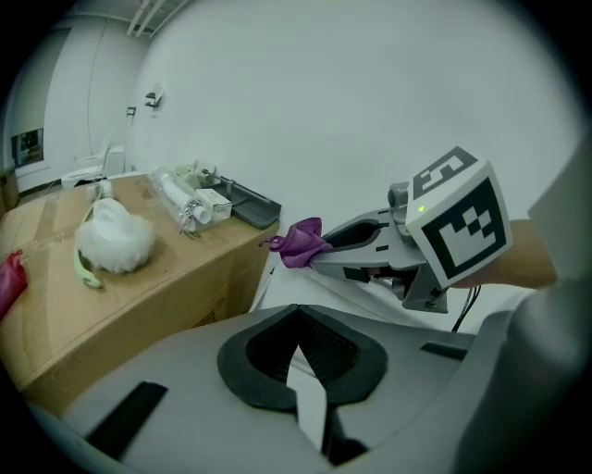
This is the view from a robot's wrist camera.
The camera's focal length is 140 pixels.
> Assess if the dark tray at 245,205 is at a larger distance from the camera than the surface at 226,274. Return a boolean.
True
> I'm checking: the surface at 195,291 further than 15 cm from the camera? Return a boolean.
True
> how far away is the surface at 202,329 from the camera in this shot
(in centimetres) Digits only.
6
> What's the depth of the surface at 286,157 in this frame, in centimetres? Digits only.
39
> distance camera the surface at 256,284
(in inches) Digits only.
23
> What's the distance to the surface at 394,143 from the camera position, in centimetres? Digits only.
27
